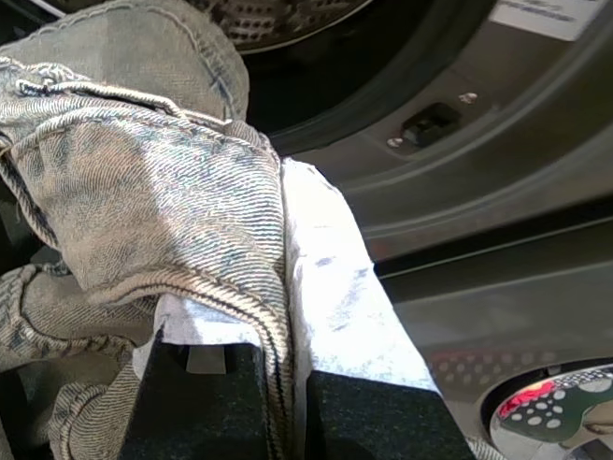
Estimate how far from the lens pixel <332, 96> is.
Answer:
Approximately 414 mm.
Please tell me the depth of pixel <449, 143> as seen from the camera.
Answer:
Approximately 401 mm.
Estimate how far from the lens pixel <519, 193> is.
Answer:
Approximately 425 mm.
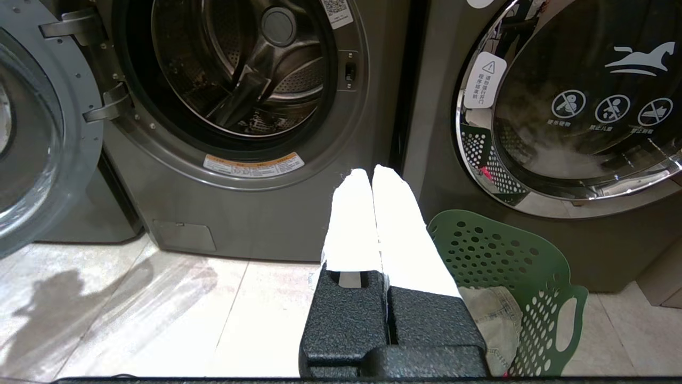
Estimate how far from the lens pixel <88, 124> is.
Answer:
Approximately 696 mm.
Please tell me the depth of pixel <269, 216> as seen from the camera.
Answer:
Approximately 917 mm.
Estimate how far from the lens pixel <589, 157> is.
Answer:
Approximately 707 mm.
